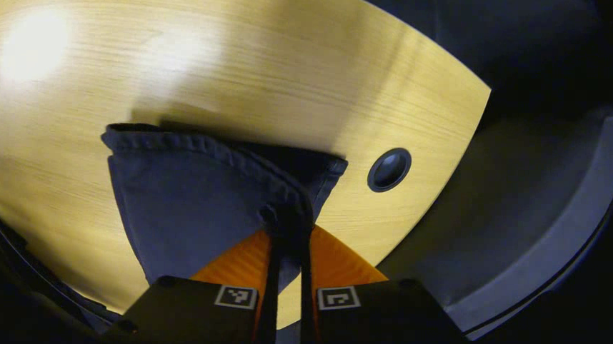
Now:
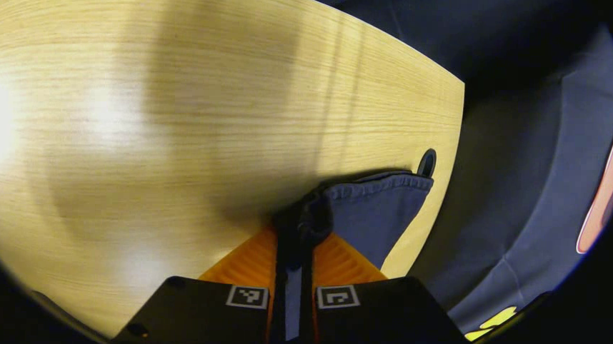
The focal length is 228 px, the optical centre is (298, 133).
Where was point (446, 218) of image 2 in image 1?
[414, 245]
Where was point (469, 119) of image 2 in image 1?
[484, 134]
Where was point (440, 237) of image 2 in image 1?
[399, 263]
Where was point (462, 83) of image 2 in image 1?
[488, 91]
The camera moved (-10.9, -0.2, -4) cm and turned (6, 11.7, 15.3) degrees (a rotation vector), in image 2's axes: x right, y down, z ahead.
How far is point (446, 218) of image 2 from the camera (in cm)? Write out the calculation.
Same point in image 1: (414, 245)
Lens distortion: too large to triangulate
Depth ~ 34.3 cm
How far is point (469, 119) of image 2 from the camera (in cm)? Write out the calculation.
Same point in image 1: (484, 134)
Lens distortion: too large to triangulate
Depth ~ 32.9 cm
